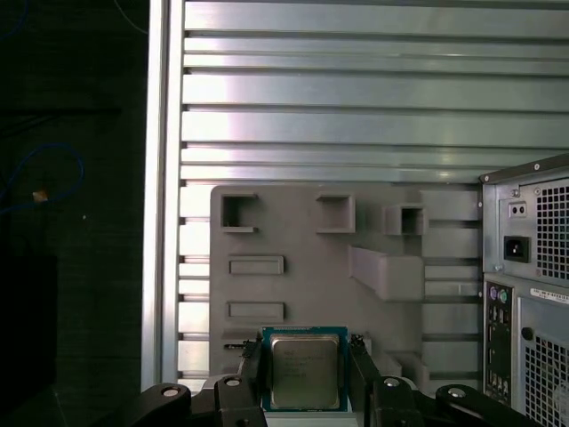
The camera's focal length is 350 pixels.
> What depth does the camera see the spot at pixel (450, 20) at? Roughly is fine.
~38 cm.
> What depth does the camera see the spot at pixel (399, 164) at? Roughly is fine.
~37 cm.
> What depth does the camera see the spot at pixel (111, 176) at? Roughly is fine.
~120 cm.
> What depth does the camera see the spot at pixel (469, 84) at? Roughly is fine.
~37 cm.
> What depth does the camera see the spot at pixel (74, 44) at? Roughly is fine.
~121 cm.
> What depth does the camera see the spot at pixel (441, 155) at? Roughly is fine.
~37 cm.
